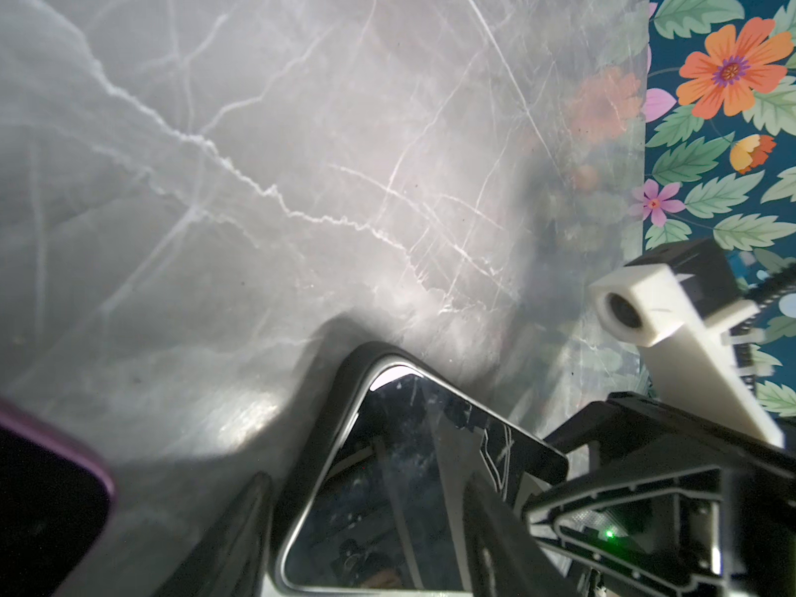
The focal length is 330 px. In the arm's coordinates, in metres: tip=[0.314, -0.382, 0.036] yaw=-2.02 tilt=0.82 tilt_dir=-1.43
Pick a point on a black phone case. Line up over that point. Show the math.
Black phone case: at (341, 393)
Going straight down, the gripper lands at: (349, 481)
Gap right in the image ~ 0.003 m
Gap up in the image ~ 0.023 m
Image right, in the arm's axes = (cos(yaw), sin(yaw)) = (cos(-2.02), sin(-2.02)) = (-0.434, -0.901)
Image up, in the arm's axes = (-sin(yaw), cos(yaw)) = (0.901, -0.434)
Move = gap right * image right + gap up * image up = 0.003 * (-0.434, -0.901) + 0.023 * (0.901, -0.434) = (0.019, -0.013) m
Goal = tip + move = (0.314, -0.382) + (0.019, -0.013) = (0.333, -0.395) m
Length of the move = sqrt(0.019**2 + (-0.013)**2) = 0.023 m
Lined up to begin with (within 0.02 m)? 0.023 >= 0.02, so no
